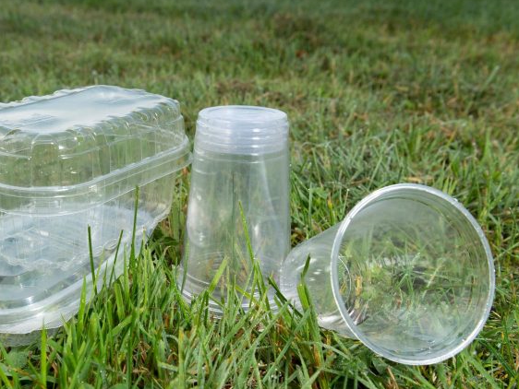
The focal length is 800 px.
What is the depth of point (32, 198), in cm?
42.6
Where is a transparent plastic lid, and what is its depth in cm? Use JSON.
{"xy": [64, 148], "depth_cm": 42.8}
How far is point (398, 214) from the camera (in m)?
0.455
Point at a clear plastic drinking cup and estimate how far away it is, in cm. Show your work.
Pixel: (398, 275)
Edges: (283, 265), (492, 282)
Size in the image = √((492 - 283)² + (282 - 265)²) = 210 px
Real size ≈ 11.7 cm
Depth = focal length × real size / size in the image = 800 × 11.7 / 210 = 44.6 cm
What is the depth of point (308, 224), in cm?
53.2
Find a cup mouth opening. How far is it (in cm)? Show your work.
Pixel: (341, 301)
Edges: (391, 185), (426, 364)
Size in the image = √((426 - 391)² + (364 - 185)²) = 182 px
Real size ≈ 9.2 cm
Depth = focal length × real size / size in the image = 800 × 9.2 / 182 = 40.4 cm
